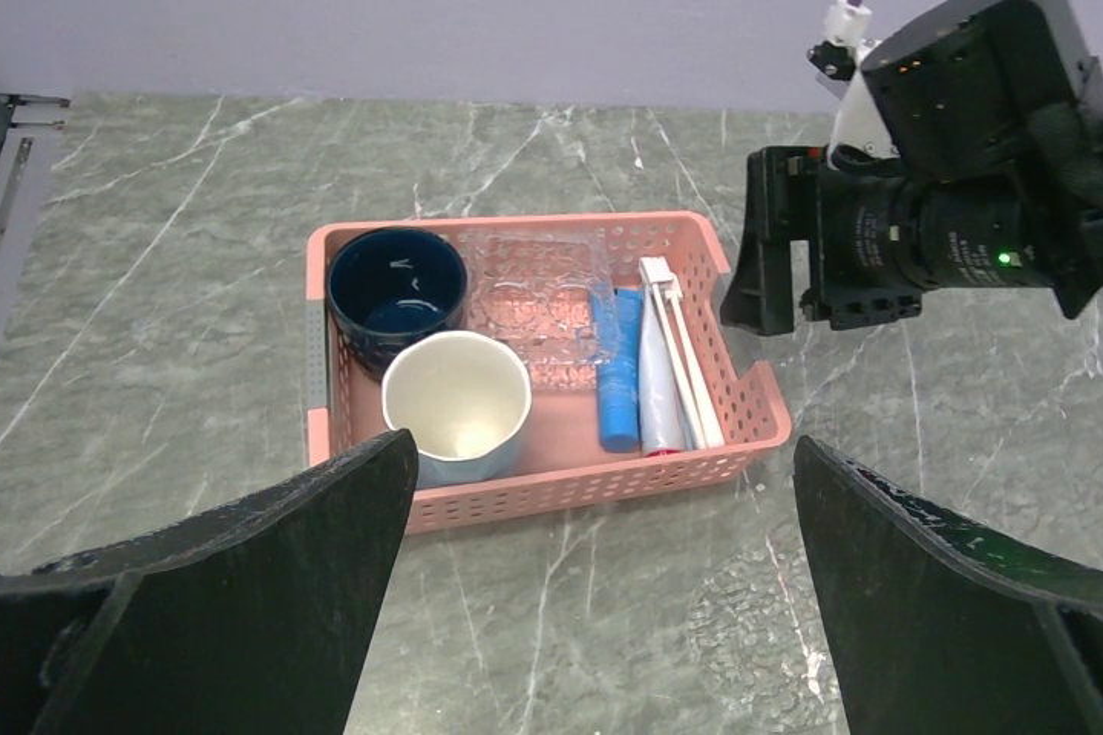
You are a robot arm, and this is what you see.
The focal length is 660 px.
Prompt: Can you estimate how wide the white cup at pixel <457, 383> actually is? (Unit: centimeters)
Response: about 8.1 centimeters

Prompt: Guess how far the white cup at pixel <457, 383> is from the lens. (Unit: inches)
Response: about 15.5 inches

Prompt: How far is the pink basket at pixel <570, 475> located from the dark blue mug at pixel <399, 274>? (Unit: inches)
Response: about 7.8 inches

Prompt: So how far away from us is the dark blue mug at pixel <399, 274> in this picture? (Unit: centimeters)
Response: about 47.0 centimeters

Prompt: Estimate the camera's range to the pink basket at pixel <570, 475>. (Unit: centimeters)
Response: about 39.4 centimeters

